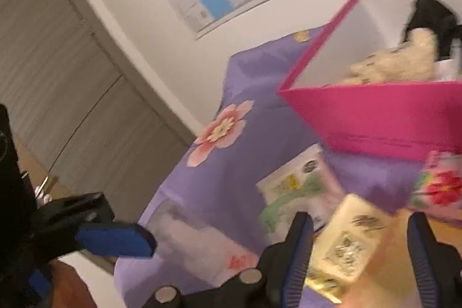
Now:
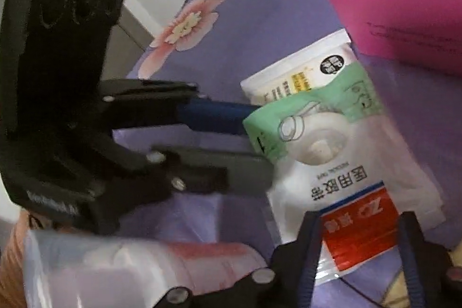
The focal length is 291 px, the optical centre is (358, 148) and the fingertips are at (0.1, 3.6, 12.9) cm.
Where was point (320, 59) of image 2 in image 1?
[303, 164]
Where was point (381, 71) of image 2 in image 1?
[341, 161]
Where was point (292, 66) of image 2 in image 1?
[288, 171]
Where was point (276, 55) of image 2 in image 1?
[279, 161]
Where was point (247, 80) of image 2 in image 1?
[261, 181]
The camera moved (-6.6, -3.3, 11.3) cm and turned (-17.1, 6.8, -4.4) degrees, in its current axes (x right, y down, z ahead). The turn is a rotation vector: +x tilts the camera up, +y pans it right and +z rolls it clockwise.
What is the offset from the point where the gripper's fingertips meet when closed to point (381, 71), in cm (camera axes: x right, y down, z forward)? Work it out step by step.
Match in image 1: (341, 161)
Lens distortion: small
Without the rotation = (341, 161) rotated by (17.1, -6.8, 4.4) degrees = (307, 69)
Disparity in x = 307 - 381 = -74 px
Pixels from centre = 307 - 358 = -51 px
Depth = (focal length * move right - pixels from centre * move ahead) / disparity = (291 * (-6.6) - (-51) * 11.3) / (-74) = (-1920.6 - (-576.3)) / (-74) = -1344.3 / (-74) = 18.2 cm
Right of the camera = (x - centre x) * depth / focal length = (381 - 358) * 18.2 / 291 = 1.4 cm
Down from the camera = (y - centre y) * depth / focal length = (71 - 148) * 18.2 / 291 = -4.8 cm
Offset = (right, down, depth) - fingertips = (1.4, -4.8, 18.2) - (0.1, 3.6, 12.9) = (1.3, -8.4, 5.3) cm
Is that point where the fingertips would close? no
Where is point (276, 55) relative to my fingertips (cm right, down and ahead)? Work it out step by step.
Match in image 1: (279, 161)
Lens distortion: too large to triangulate
Estimated depth: about 21.6 cm
Right of the camera: about -6.5 cm
Down from the camera: about -7.4 cm
Offset = (right, down, depth) - fingertips = (-6.5, -7.4, 21.6) - (0.1, 3.6, 12.9) = (-6.6, -11.0, 8.7) cm
Is that point where the fingertips would close? no
